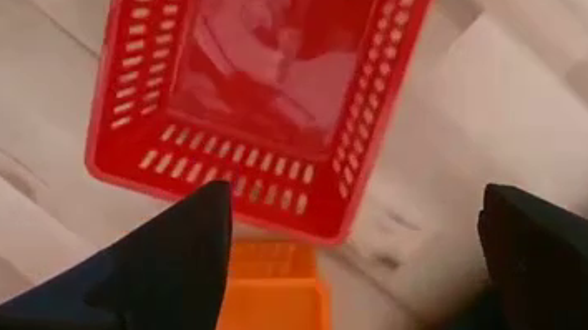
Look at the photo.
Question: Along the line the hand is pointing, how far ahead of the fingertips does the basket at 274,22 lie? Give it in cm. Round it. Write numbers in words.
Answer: Sixteen centimetres

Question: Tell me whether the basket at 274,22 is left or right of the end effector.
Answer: Left

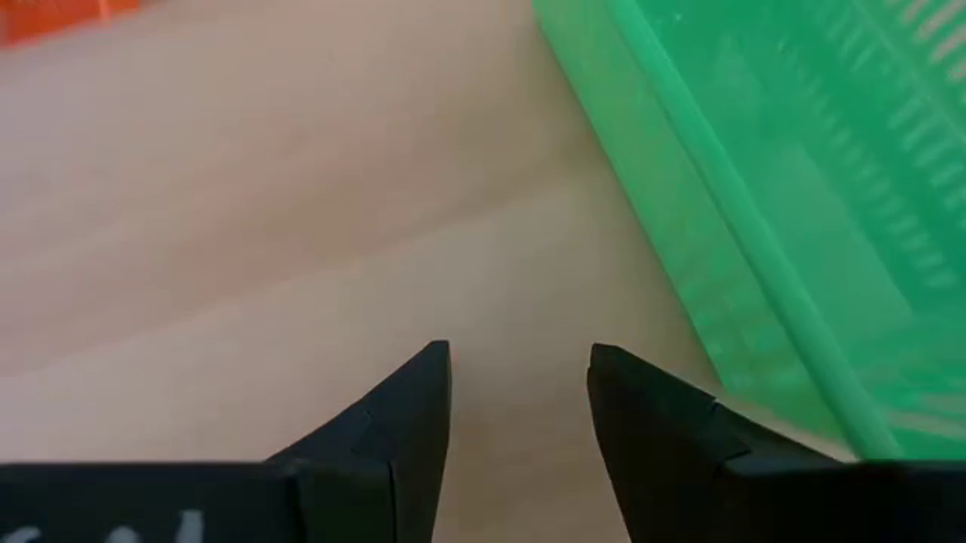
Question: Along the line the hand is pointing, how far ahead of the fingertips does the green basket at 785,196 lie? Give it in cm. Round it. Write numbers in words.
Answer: Four centimetres

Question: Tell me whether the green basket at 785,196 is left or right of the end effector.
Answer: Right

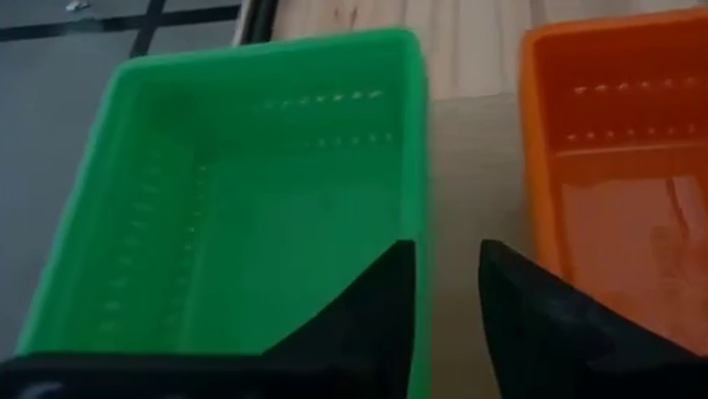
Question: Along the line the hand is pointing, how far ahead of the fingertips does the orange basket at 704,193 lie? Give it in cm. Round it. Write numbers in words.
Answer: Seven centimetres

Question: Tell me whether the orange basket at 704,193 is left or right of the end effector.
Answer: Right

